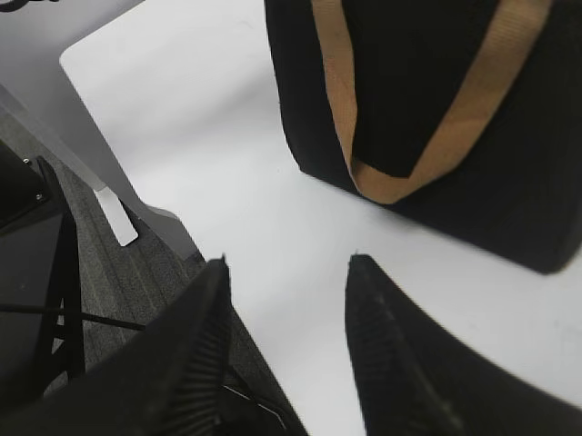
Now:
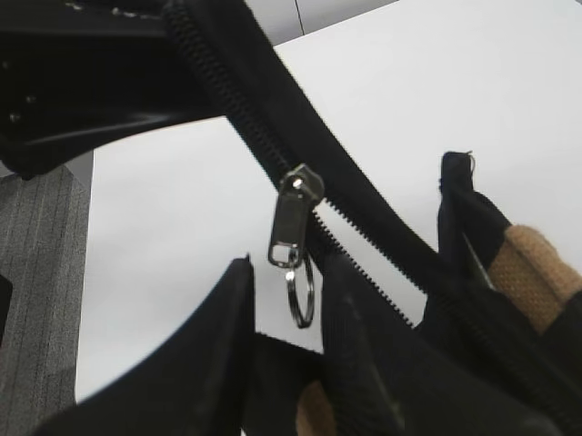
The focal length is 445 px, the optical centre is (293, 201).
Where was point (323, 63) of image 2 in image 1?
out of view
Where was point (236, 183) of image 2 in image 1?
[212, 62]
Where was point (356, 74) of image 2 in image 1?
out of view
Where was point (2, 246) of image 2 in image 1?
out of view
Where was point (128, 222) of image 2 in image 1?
[138, 109]
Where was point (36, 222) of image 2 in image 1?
out of view
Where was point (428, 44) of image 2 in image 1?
out of view
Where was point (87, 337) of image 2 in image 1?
[140, 174]
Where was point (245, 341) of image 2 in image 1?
on the gripper
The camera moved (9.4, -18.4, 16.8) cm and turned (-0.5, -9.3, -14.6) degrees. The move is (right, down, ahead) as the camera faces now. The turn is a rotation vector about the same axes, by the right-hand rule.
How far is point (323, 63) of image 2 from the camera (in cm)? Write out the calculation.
In image 1: out of view, so can't triangulate
Depth by eye ≈ 51.2 cm
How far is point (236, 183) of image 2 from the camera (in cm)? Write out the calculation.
In image 1: (212, 62)
Lens distortion: small
With the camera's turn undone = (212, 62) rotated by (0.5, 9.3, 14.6) degrees = (322, 52)
Parallax in y = 52 - 183 = -131 px
Pixels from centre = 52 - 201 = -149 px
Depth = (focal length · move down - pixels from centre · move ahead) / parallax = (445 · (-18.4) - (-149) · 16.8) / (-131) = (-8188 - (-2503.2)) / (-131) = -5684.8 / (-131) = 43.4 cm
